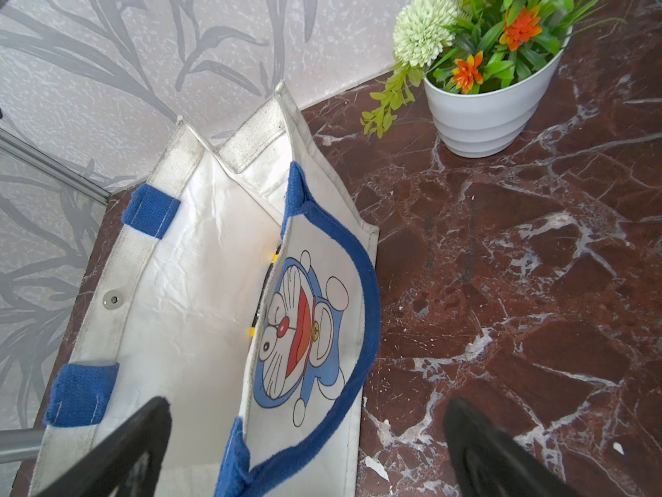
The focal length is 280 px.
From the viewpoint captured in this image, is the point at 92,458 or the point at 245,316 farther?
the point at 245,316

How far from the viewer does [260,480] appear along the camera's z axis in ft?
0.444

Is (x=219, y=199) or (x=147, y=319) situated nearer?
(x=147, y=319)

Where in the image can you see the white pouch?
(183,301)

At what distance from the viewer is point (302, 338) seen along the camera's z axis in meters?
0.261

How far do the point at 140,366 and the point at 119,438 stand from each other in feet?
0.631

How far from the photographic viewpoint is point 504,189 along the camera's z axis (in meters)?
0.366

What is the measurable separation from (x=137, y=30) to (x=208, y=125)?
195 millimetres

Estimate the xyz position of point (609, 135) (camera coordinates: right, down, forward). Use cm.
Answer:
(31.1, -11.9, 34.8)

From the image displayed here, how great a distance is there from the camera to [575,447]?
0.259 metres

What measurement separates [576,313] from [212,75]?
0.647 m

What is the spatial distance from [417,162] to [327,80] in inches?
10.70

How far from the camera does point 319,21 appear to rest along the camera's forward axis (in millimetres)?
475

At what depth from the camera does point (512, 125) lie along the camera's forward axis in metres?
0.332

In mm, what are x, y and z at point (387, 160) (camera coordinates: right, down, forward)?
(85, -126, 444)

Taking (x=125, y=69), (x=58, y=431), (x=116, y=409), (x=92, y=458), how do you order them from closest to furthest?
(x=92, y=458)
(x=58, y=431)
(x=116, y=409)
(x=125, y=69)

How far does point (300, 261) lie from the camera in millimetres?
262

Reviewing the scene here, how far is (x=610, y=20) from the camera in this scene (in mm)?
399
